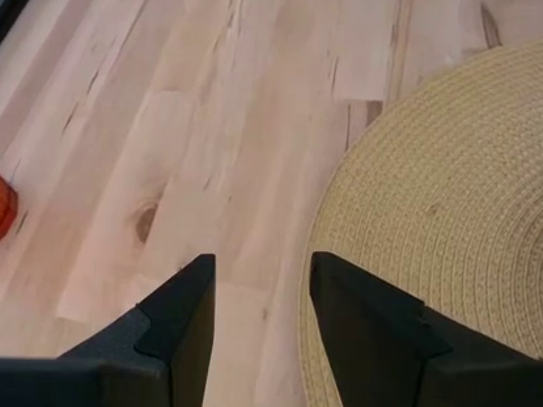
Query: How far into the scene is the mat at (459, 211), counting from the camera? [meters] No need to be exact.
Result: 0.25 metres
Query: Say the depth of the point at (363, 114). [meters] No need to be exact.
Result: 0.29 metres
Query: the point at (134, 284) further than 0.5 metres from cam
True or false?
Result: false
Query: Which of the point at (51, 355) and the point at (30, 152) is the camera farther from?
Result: the point at (30, 152)
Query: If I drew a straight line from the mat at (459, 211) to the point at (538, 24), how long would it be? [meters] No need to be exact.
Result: 0.15 metres
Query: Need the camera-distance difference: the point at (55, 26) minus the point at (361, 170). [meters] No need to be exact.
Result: 0.12 metres
